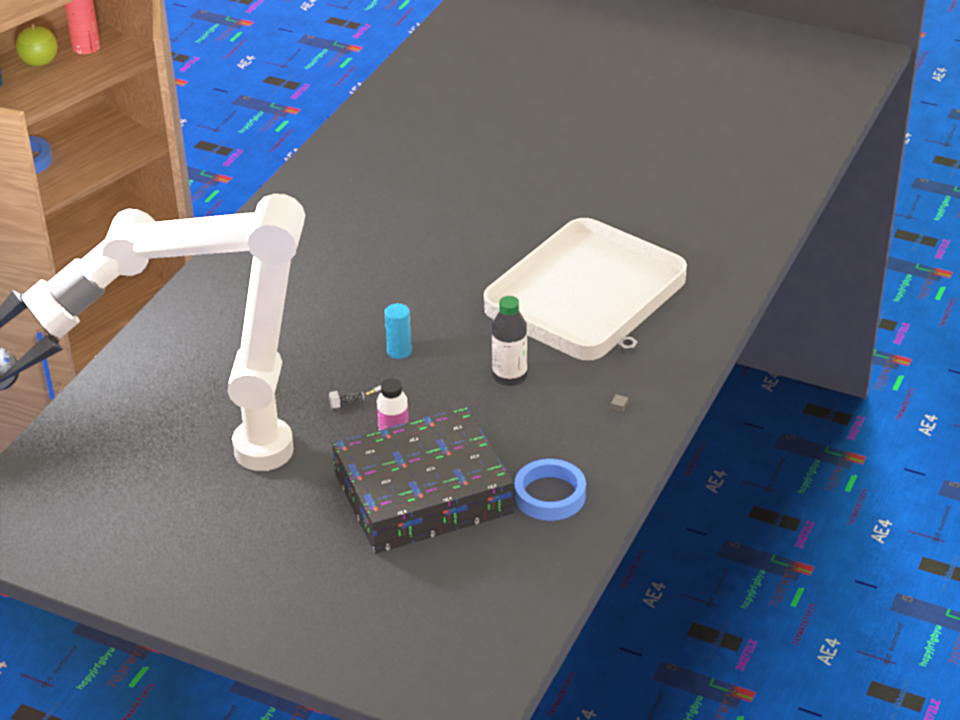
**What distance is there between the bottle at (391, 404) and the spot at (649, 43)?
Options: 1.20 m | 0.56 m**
1.20 m

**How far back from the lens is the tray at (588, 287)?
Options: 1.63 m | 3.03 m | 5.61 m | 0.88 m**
3.03 m

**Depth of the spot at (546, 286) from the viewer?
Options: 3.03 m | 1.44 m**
3.03 m

